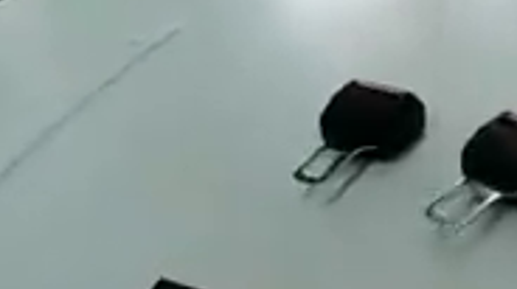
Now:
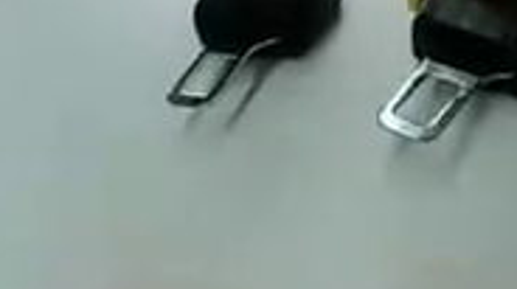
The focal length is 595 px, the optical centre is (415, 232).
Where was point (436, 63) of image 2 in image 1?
[473, 179]
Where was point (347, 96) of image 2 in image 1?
[414, 195]
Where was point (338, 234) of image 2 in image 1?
[386, 280]
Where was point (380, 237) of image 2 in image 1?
[412, 287]
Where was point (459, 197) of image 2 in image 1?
[469, 271]
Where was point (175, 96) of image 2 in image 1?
[298, 174]
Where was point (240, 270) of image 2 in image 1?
out of view
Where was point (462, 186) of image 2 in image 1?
[473, 264]
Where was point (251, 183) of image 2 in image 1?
[339, 240]
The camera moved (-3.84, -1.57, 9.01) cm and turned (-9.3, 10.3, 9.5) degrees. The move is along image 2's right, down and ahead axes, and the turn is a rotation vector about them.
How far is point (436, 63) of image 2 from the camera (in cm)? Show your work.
In image 1: (473, 179)
Lens distortion: too large to triangulate
Depth by eye ≈ 20.2 cm
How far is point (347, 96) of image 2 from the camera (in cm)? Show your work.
In image 1: (414, 195)
Lens distortion: small
Corrected for the turn = (414, 195) rotated by (9.3, -10.3, -9.5) degrees = (290, 105)
Shift in x = 290 − 347 = -57 px
Pixels from centre = 290 − 415 = -125 px
Depth = (focal length × move right − pixels from centre × move ahead) / shift = (595 × (-3.84) − (-125) × 9.01) / (-57) = (-2284.8 − (-1126.25)) / (-57) = -1158.55 / (-57) = 20.3 cm
